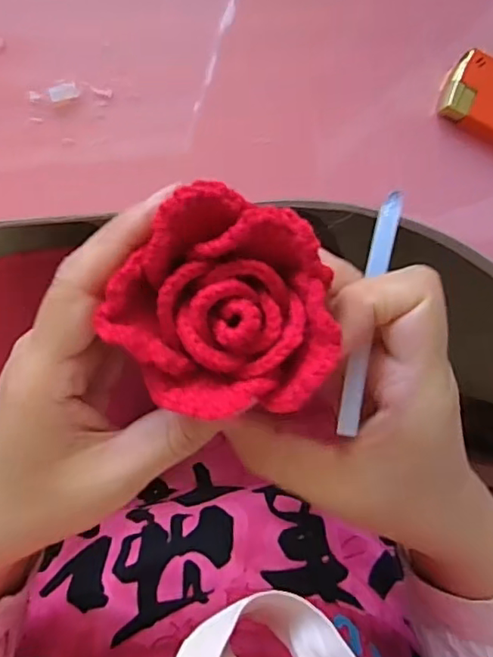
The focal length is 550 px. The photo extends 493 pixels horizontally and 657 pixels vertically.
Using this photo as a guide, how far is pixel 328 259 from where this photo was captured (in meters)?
0.21

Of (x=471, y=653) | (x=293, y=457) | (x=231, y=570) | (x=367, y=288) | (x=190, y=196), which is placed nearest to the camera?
(x=190, y=196)

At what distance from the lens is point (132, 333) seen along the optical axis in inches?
6.83

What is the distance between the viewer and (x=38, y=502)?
196mm

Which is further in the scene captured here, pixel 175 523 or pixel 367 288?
pixel 175 523

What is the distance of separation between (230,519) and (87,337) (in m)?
0.25

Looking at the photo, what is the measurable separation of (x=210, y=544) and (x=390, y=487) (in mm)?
196

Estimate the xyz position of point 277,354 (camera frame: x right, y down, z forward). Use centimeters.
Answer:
(0.9, 0.8, 17.8)

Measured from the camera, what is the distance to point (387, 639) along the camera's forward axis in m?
0.36

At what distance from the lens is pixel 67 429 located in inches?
7.50

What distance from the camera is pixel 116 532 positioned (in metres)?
0.39

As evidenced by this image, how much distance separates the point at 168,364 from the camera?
0.18m

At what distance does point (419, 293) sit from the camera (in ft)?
0.61

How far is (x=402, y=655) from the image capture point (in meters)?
0.36

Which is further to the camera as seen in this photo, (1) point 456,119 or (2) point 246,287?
(1) point 456,119

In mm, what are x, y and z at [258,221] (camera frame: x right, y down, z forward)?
(3, -34, 172)

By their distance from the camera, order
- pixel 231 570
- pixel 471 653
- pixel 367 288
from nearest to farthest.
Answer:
pixel 367 288
pixel 471 653
pixel 231 570

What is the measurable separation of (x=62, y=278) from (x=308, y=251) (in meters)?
0.08

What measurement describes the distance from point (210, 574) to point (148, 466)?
0.660 feet

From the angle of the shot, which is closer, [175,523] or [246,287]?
[246,287]

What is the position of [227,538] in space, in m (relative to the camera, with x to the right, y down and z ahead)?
(-0.014, 0.139, 0.379)

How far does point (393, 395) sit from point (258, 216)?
0.263ft

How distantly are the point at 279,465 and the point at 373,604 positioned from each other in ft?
0.83
